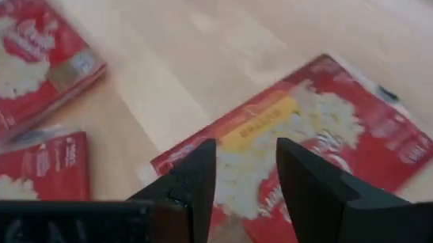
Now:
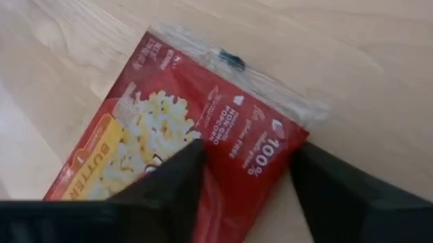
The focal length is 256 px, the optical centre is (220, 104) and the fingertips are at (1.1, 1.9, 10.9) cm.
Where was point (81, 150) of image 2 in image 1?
[252, 106]
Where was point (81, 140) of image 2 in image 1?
[252, 99]
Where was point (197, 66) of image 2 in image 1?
[364, 88]
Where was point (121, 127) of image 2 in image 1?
[295, 104]
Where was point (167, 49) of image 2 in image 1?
[341, 70]
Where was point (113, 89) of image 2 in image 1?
[288, 78]
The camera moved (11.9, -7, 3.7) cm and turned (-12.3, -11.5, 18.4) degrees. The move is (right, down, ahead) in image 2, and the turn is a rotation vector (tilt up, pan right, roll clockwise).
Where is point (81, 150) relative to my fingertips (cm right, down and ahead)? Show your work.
In image 1: (252, 106)
Lens distortion: small
Corrected for the turn = (252, 106) rotated by (12.3, 11.5, -18.4) degrees = (297, 30)
Parallax in x = 297 - 81 = 216 px
Pixels from centre = 297 - 220 = 77 px
Depth = (focal length · move right - pixels from centre · move ahead) / parallax = (256 · 11.9 - 77 · 3.7) / 216 = (3046.4 - 284.9) / 216 = 2761.5 / 216 = 12.8 cm
Right of the camera = (x - centre x) · depth / focal length = (81 - 220) · 12.8 / 256 = -7.0 cm
Down from the camera = (y - centre y) · depth / focal length = (150 - 104) · 12.8 / 256 = 2.3 cm
From the fingertips = (right, down, depth) - fingertips = (-7.0, 2.3, 12.8) - (1.1, 1.9, 10.9) = (-8.1, 0.4, 1.9) cm
Between the fingers? no
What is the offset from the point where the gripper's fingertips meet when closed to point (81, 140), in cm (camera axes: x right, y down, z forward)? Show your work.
In image 1: (252, 99)
Lens distortion: small
Corrected for the turn = (252, 99) rotated by (12.3, 11.5, -18.4) degrees = (295, 23)
Parallax in x = 295 - 81 = 214 px
Pixels from centre = 295 - 220 = 75 px
Depth = (focal length · move right - pixels from centre · move ahead) / parallax = (256 · 11.9 - 75 · 3.7) / 214 = (3046.4 - 277.5) / 214 = 2768.9 / 214 = 12.9 cm
Right of the camera = (x - centre x) · depth / focal length = (81 - 220) · 12.9 / 256 = -7.0 cm
Down from the camera = (y - centre y) · depth / focal length = (140 - 104) · 12.9 / 256 = 1.8 cm
From the fingertips = (right, down, depth) - fingertips = (-7.0, 1.8, 12.9) - (1.1, 1.9, 10.9) = (-8.1, -0.1, 2.0) cm
Between the fingers? no
